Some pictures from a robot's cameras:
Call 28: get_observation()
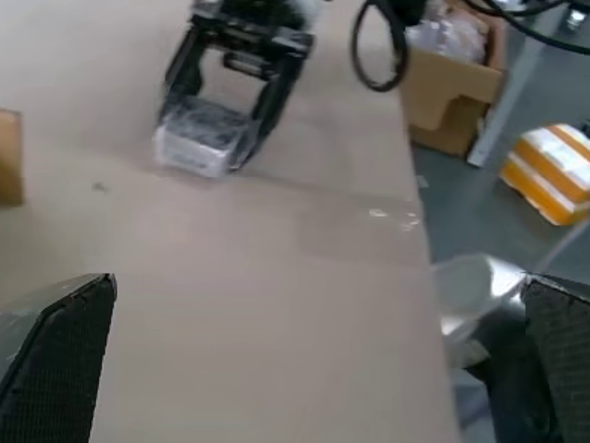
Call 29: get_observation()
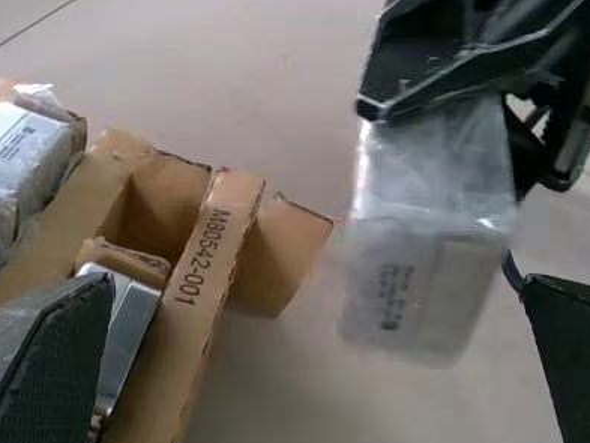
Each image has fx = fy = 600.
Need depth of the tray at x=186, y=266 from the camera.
Around 175 mm.

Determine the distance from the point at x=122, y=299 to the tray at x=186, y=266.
Around 26 mm.

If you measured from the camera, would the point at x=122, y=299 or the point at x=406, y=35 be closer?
The point at x=406, y=35.

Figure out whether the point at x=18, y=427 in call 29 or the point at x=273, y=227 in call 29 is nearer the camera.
The point at x=18, y=427 in call 29.

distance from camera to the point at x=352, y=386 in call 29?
Around 204 mm.

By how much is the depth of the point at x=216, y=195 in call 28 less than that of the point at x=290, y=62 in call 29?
48 mm.

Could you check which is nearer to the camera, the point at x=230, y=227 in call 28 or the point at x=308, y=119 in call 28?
The point at x=230, y=227 in call 28.

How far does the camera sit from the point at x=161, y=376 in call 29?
Around 146 mm.

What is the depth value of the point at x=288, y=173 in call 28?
Around 334 mm.

